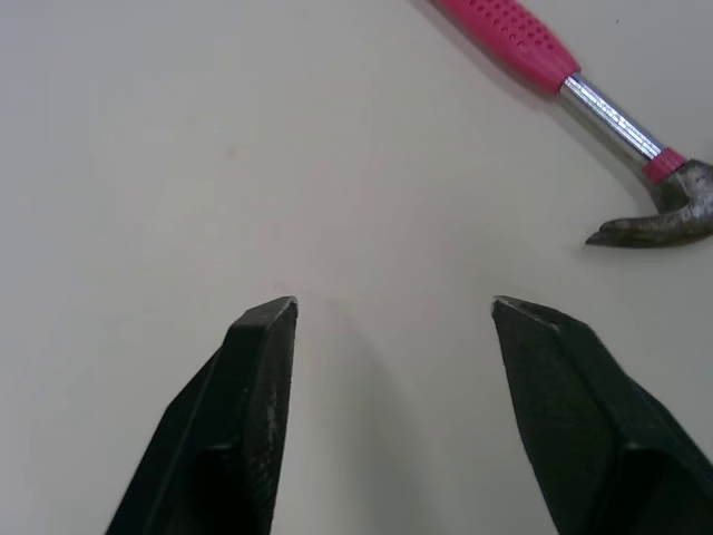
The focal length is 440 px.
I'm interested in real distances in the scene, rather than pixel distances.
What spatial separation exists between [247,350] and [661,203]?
155mm

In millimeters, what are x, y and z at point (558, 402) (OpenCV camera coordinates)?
(32, 21, 69)

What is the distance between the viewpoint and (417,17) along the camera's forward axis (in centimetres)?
19.3

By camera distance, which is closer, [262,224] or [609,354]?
[609,354]

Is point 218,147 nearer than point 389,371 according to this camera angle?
No

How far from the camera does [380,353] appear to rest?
0.14m

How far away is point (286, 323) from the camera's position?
91mm

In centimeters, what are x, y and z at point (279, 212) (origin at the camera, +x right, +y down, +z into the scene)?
(-3.1, -2.2, 17.1)

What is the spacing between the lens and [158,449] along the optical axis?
0.06m

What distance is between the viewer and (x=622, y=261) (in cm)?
15.6

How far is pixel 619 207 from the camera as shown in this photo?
162mm

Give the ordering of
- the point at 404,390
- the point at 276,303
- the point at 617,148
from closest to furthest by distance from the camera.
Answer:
the point at 276,303
the point at 404,390
the point at 617,148

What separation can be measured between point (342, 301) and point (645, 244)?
104 millimetres

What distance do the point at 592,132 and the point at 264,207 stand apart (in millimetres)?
130

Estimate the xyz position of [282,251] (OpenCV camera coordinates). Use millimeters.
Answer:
(-28, -6, 165)

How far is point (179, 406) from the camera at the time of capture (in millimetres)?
67

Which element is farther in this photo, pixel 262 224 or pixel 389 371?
pixel 262 224

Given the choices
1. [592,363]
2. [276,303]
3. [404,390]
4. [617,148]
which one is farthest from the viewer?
[617,148]

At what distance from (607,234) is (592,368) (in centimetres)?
10.2

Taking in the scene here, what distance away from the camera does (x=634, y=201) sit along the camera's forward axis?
16.3 centimetres

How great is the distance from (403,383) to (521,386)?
5.9cm

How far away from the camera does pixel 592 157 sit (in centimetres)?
17.0
